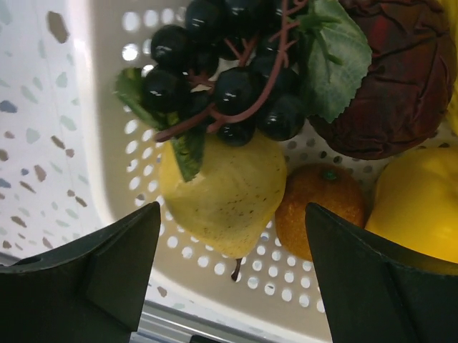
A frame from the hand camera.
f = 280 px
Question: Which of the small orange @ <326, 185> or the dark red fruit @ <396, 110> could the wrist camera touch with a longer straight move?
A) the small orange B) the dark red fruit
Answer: A)

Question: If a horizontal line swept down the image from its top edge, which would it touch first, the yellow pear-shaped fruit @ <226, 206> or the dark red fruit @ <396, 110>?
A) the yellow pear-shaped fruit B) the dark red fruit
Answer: B)

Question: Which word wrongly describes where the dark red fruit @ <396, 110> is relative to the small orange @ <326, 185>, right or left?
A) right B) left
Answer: B)

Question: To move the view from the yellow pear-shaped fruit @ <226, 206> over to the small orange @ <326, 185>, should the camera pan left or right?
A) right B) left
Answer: A)

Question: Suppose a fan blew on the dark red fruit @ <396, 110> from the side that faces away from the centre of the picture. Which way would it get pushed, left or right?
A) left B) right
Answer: A)

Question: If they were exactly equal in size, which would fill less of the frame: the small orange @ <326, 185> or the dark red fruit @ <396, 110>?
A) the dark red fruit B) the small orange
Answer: B)

